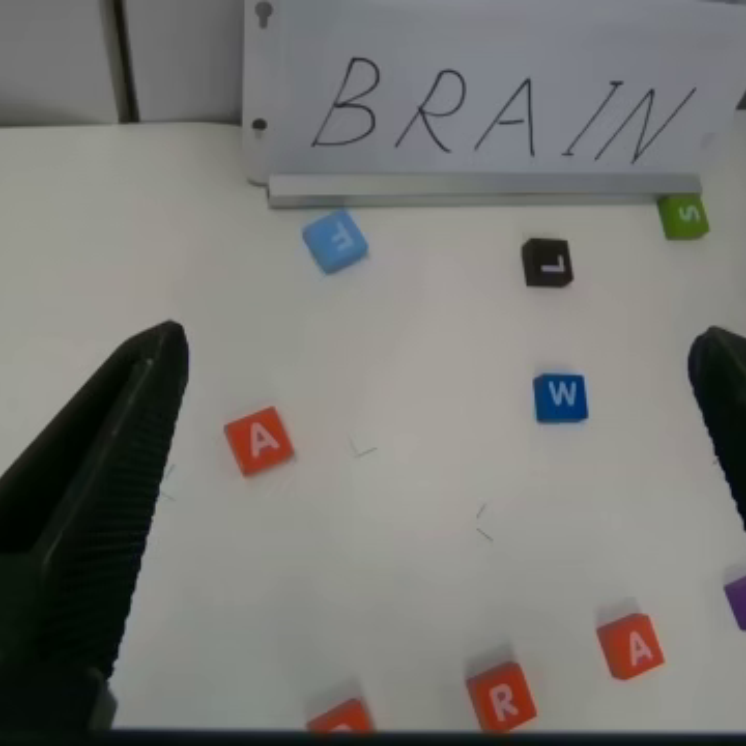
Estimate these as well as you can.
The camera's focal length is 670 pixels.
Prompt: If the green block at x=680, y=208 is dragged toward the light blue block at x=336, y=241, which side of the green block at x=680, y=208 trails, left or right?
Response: Right.

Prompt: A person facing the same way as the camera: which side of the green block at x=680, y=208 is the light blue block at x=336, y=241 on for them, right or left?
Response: Left.

